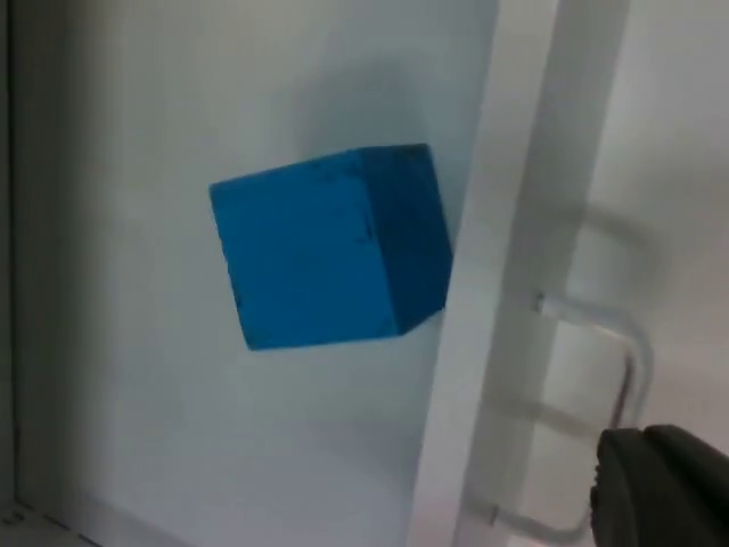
Switching this landscape shot to portrait by rotating it 90 degrees to the right, is the block at (355,219) below or above the bent white bar handle?
A) above
B) below
=> A
Would a robot that believes the block at (355,219) is further right than the bent white bar handle in this view be mistaken?
A) yes
B) no
=> A
With y measured upward from the image's bottom edge, is the y of the block at (355,219) greater than the y of the bent white bar handle?
A) yes
B) no
=> A
